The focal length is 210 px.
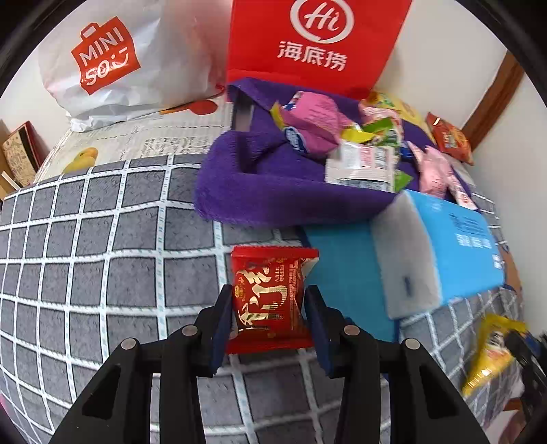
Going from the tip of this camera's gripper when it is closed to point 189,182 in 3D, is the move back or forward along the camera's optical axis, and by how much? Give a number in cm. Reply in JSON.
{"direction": "forward", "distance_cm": 2.7}

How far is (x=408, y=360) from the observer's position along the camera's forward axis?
5.4 centimetres

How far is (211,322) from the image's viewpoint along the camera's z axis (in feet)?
0.268

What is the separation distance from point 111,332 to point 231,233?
0.361ft

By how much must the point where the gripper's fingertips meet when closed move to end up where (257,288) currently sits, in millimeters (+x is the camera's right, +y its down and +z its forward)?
(-6, -8, -21)

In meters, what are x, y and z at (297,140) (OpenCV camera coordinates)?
(0.025, -0.087, 0.174)

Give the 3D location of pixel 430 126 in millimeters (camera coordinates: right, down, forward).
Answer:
(414, -284, 365)

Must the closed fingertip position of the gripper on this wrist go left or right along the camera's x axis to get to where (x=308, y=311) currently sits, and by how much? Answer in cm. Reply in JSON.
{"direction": "right", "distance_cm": 2.1}

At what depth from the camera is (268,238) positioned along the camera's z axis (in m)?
0.149

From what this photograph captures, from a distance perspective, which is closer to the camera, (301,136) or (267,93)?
(301,136)

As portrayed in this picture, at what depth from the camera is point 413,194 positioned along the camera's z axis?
4.94 inches

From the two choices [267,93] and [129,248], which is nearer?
[129,248]

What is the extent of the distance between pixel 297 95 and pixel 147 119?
0.194 meters

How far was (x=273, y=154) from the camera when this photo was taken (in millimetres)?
191

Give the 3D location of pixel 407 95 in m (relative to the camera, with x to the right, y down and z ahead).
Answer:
(0.325, -0.335, 0.329)

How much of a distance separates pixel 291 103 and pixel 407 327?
221 mm

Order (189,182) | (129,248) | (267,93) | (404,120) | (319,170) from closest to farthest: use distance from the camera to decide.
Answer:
(129,248)
(189,182)
(319,170)
(267,93)
(404,120)

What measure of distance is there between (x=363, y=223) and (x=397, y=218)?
0.036 metres

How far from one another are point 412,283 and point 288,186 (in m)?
0.107

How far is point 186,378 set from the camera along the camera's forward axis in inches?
2.01

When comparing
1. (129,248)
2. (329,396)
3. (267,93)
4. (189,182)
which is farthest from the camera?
(267,93)

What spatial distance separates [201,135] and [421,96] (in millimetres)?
516

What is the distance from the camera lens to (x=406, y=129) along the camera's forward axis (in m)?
0.271

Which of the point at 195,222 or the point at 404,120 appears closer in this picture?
the point at 195,222

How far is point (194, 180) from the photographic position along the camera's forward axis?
0.159m

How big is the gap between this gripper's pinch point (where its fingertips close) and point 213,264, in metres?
0.040

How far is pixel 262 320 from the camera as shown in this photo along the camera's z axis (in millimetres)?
103
